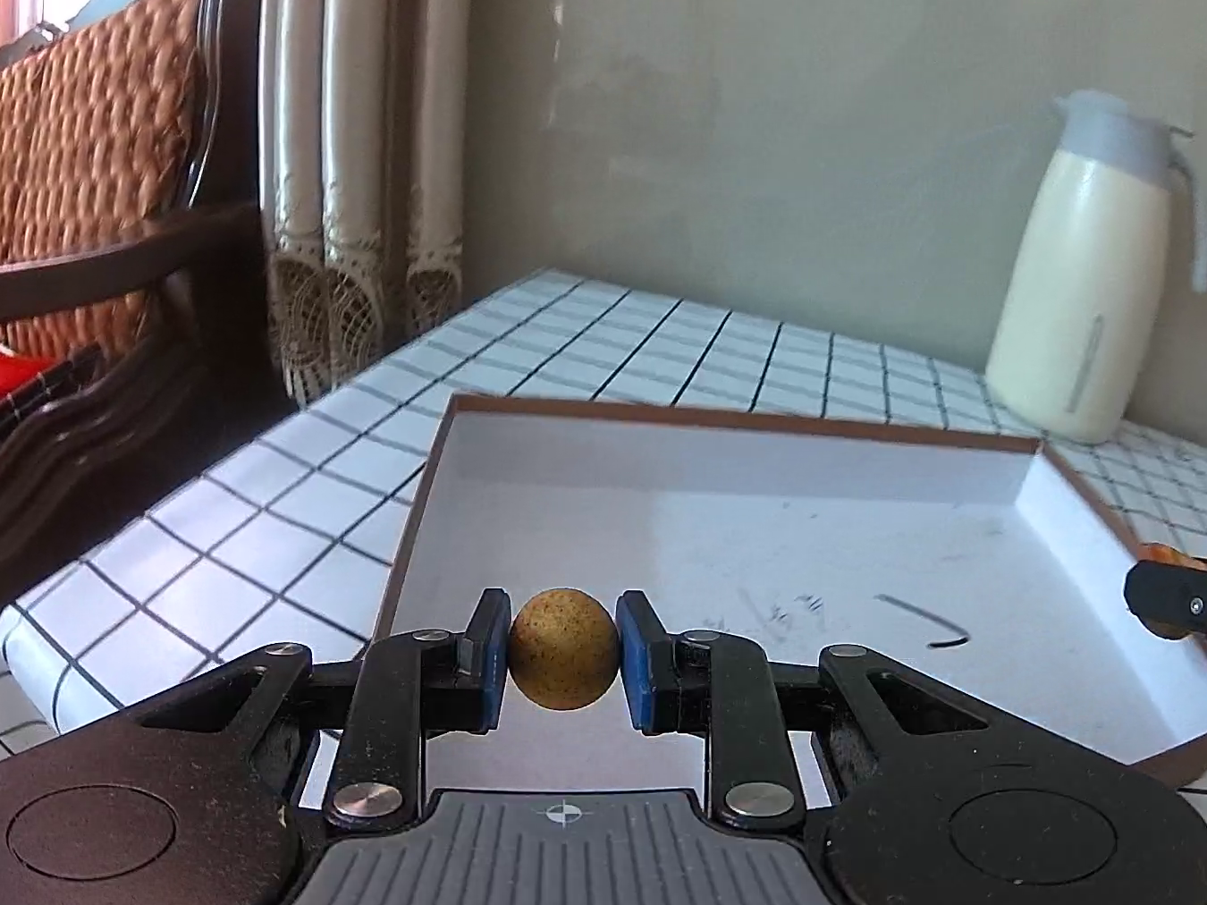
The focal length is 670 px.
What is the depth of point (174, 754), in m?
0.061
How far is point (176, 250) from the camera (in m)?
0.547
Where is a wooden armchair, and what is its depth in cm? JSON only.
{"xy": [29, 276], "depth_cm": 39.2}
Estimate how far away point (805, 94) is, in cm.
50.0
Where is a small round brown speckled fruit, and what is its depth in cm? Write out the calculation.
Position in the image: (563, 663)
Endpoints: (564, 588), (564, 711)
Span in the image = 711 - 588 = 123 px
Real span: about 2.4 cm
Depth = focal length * real span / span in the image = 670 * 2.4 / 123 = 13.1 cm
